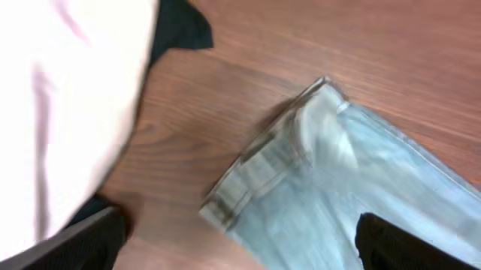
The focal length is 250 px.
1. How much should the hand move in the plane perpendicular to the gripper's axis to point right at the black garment at [183, 29] (inches)? Just the number. Use signs: + is right and up.
(-2.4, +2.4)
2. Compute the distance between the fingertips and the denim at [333, 167]. Give it in inches. Just the number.
7.7
3. Moving forward 20 inches along where it's aimed, does the hand stay short of the black garment at [183, 29]? (Y/N)
N
